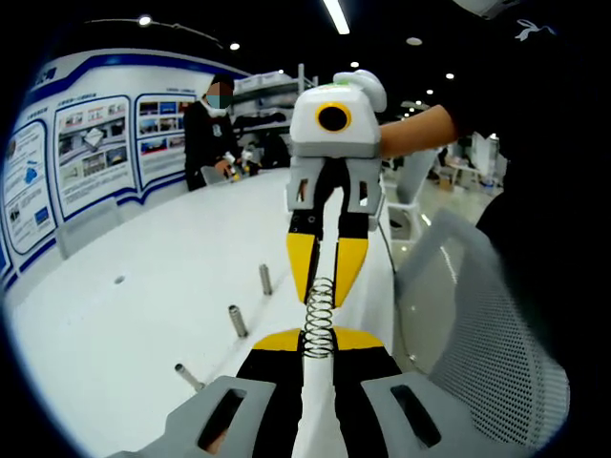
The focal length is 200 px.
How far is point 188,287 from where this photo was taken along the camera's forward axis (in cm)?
34.2

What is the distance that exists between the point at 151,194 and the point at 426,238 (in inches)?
100.45

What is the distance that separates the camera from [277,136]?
2.283 meters

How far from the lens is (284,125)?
218.0cm

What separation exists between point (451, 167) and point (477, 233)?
572.5cm

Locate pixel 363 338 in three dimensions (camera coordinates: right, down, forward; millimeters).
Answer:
(25, 51, 87)

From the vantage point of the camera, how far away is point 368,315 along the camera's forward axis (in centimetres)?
29.0

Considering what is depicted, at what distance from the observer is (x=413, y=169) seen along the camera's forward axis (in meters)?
1.159

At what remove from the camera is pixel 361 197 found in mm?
158

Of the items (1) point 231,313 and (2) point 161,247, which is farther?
(2) point 161,247

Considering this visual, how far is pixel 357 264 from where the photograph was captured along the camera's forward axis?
13.2 centimetres

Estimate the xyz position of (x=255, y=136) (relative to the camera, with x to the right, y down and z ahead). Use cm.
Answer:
(-83.4, -145.2, 270.7)

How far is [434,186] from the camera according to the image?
430.9 centimetres

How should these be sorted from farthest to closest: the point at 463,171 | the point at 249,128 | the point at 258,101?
the point at 463,171 → the point at 258,101 → the point at 249,128

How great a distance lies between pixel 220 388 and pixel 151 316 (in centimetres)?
34.9

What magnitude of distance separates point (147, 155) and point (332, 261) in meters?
2.397

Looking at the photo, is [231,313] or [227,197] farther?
[227,197]

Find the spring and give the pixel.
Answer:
[317, 320]
